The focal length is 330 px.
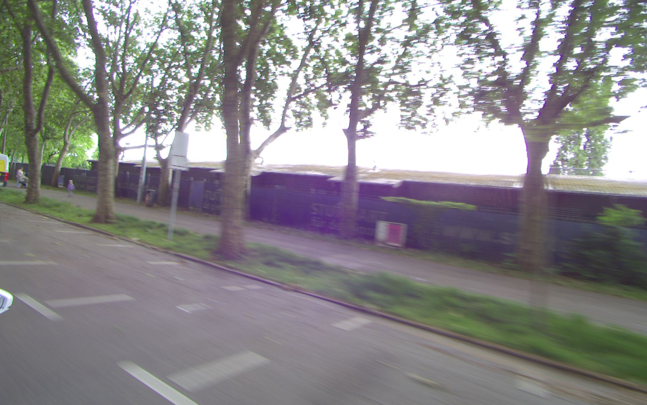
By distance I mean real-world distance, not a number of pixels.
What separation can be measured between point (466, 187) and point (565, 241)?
6.81 m

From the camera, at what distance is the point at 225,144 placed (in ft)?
29.3

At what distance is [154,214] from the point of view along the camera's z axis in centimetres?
1777

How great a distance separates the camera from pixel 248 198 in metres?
19.2

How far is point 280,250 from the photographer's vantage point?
10054 millimetres

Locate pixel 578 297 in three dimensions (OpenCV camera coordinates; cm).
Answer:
(672, 218, 882)

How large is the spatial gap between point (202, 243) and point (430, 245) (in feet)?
30.8

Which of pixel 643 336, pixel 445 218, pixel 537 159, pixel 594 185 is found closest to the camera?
pixel 643 336

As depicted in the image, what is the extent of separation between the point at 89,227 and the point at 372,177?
50.3 ft

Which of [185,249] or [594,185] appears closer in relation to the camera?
[185,249]

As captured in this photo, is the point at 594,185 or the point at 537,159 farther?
the point at 594,185

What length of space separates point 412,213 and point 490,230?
3201mm

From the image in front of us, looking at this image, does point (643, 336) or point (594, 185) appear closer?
point (643, 336)

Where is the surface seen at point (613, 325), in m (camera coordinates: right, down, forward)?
(5.29, 2.02, 6.11)

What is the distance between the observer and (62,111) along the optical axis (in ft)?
102

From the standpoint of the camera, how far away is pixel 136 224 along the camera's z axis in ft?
42.7

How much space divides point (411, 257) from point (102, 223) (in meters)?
12.0

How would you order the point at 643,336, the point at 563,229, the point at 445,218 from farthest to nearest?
the point at 445,218
the point at 563,229
the point at 643,336

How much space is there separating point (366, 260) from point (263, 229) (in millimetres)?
7198

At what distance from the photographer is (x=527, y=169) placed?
11.4 m

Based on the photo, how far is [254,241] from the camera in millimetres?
10655

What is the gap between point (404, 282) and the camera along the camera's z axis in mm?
7738

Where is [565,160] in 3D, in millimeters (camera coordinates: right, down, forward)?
(38789, -7837, 53500)
